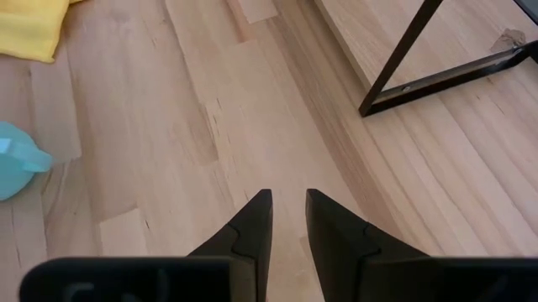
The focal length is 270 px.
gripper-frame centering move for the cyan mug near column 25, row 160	left by 0.23 m, down by 0.04 m
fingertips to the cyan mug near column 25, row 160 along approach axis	0.13 m
